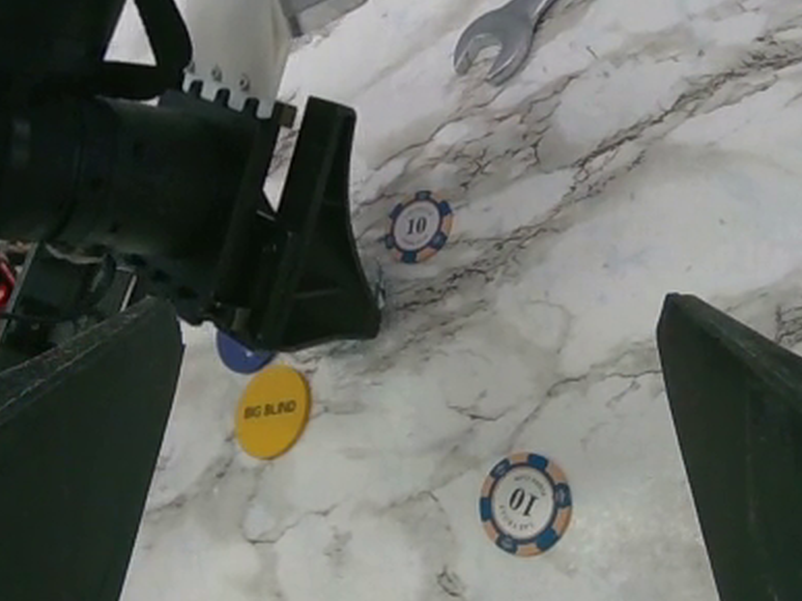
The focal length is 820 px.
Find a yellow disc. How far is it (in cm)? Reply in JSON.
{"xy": [272, 409], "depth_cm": 41.9}
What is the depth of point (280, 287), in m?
0.309
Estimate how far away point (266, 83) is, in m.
0.299
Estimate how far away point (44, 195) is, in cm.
24.9
